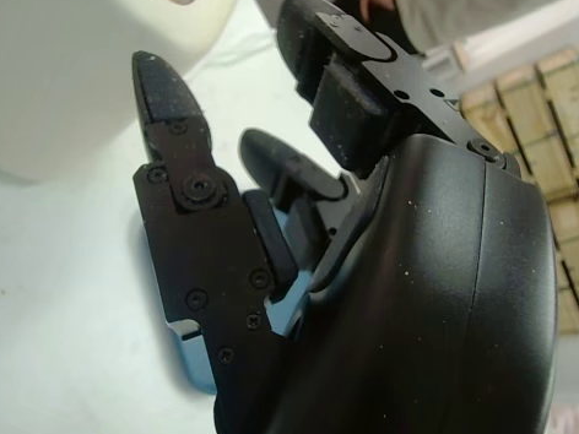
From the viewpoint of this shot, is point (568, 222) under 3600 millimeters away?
Yes.
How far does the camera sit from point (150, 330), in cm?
Roughly 26.9 centimeters from the viewpoint.
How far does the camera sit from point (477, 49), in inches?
Around 117.9 inches.
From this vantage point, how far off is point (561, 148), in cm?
Looks like 275.3 centimeters.
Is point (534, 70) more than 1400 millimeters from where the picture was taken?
Yes.
